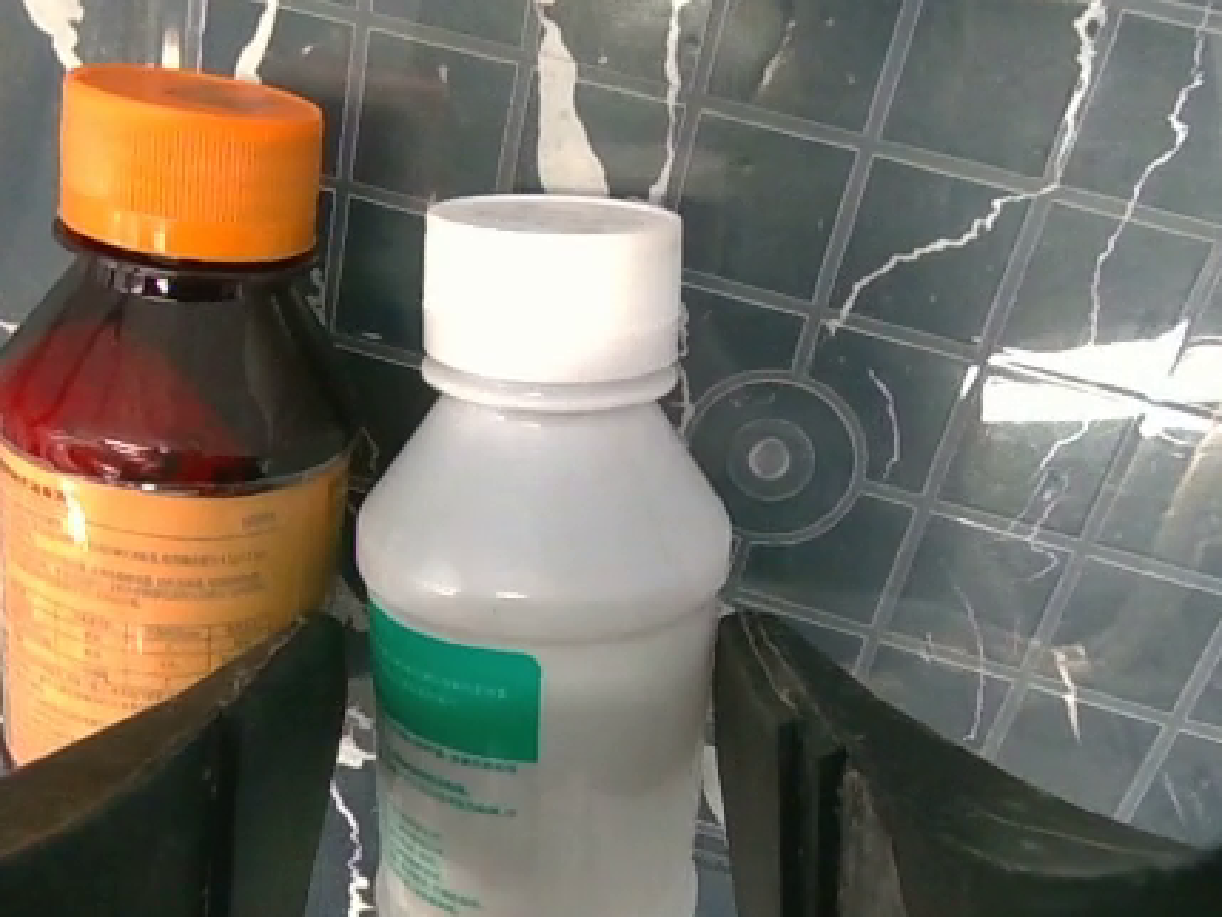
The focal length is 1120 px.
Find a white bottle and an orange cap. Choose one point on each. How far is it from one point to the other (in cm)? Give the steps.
White bottle: pixel (534, 639), depth ≈ 12.1 cm
Orange cap: pixel (189, 169), depth ≈ 11.6 cm
Difference across the image ≈ 6.1 cm
Depth difference = 12.1 - 11.6 = 0.5 cm
Straight-line distance = √(difference across the image² + depth difference²) = √(6.1² + 0.5²) = 6.1 cm
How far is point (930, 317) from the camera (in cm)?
14.4
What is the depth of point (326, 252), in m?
0.157
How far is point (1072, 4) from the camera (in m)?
0.127
